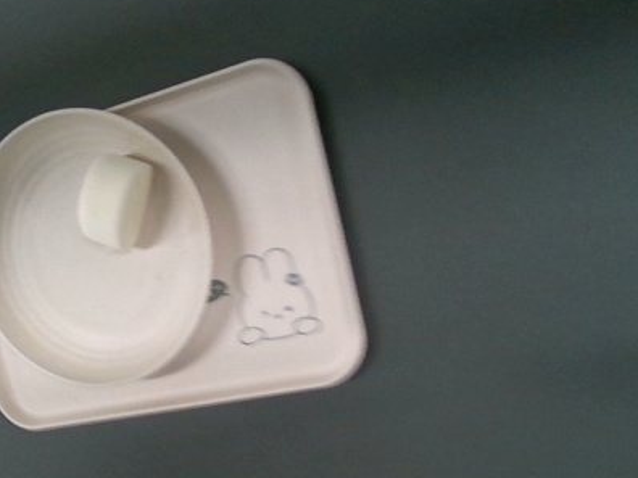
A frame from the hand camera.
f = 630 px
If the plate @ (95, 314) and the small drawing @ (274, 298) were both measured, the longer would be the plate.
Horizontally in the image, the plate @ (95, 314) is, relative to the small drawing @ (274, 298), to the left.
Relative to the tray @ (282, 330), the plate @ (95, 314) is on the left in the image.
